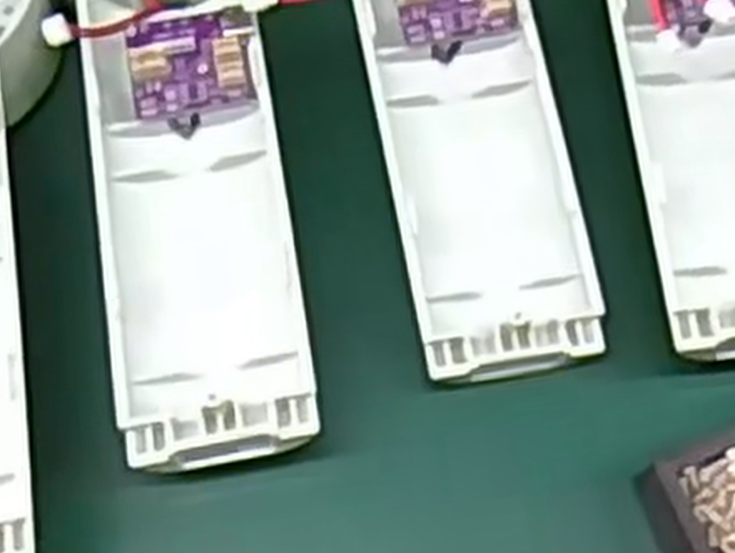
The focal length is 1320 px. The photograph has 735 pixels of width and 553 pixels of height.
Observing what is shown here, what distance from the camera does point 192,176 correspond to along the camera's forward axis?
1.028 ft

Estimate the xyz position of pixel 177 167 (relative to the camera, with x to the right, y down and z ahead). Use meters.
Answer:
(-0.045, -0.026, 0.313)

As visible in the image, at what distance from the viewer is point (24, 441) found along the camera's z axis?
0.889ft

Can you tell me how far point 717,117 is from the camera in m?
0.314

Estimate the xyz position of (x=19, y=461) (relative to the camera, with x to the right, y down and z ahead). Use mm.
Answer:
(-70, 37, 269)

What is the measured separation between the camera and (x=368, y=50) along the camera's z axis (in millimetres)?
313

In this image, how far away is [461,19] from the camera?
317 mm

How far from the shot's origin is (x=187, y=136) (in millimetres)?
315

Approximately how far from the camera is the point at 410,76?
0.325 m

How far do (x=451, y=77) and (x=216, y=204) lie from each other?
0.066 m

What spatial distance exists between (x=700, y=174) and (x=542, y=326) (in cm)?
5.5

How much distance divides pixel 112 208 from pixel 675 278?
0.128 meters

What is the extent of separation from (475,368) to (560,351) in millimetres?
20

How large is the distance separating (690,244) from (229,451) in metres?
0.116

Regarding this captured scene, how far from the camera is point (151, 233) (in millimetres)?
309

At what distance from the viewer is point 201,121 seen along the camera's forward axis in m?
0.314

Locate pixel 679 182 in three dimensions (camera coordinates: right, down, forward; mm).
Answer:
(75, -22, 315)

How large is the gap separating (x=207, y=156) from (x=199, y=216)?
0.015m
